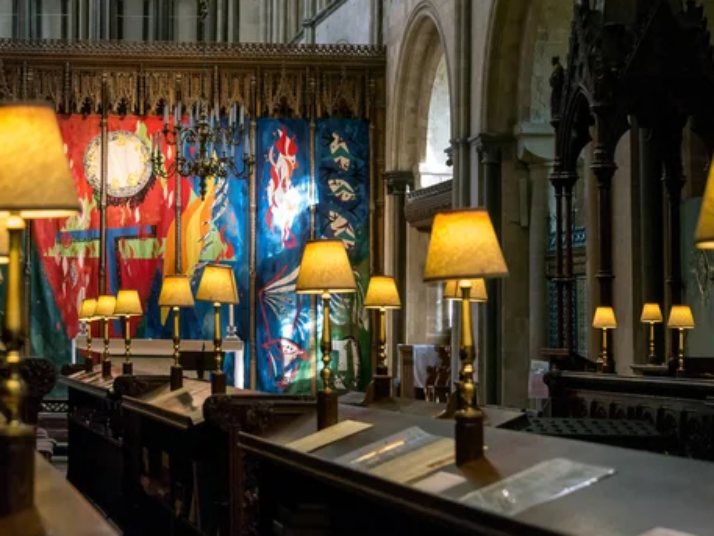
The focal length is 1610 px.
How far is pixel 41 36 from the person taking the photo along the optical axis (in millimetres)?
33394

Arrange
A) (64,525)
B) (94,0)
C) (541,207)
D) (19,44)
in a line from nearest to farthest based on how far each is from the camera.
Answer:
(64,525), (541,207), (19,44), (94,0)

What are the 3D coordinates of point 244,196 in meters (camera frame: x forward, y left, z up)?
(22.54, 1.57, 1.00)

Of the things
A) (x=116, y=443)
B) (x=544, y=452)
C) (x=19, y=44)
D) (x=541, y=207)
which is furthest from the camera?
(x=19, y=44)

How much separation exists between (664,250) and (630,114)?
155 inches

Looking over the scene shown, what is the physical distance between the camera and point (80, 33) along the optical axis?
3329 centimetres

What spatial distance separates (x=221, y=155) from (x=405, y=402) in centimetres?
1365

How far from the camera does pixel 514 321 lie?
60.6 feet

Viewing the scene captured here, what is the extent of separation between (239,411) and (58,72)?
15598mm

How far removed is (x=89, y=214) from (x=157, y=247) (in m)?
1.04

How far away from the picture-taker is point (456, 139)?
19.4 meters

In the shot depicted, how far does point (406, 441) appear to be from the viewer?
613cm

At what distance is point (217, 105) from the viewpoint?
74.0 feet

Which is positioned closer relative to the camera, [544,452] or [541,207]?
[544,452]

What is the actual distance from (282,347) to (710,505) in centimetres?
1854

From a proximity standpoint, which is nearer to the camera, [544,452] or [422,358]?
[544,452]

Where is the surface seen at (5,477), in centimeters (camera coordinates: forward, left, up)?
(351, 76, -45)

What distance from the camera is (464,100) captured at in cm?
1918

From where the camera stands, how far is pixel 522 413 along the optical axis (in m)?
7.94

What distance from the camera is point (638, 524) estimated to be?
3834 mm

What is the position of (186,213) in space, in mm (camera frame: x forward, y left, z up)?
(22458, 2367, 760)

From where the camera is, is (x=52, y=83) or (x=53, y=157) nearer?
(x=53, y=157)

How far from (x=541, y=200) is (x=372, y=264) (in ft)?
13.9
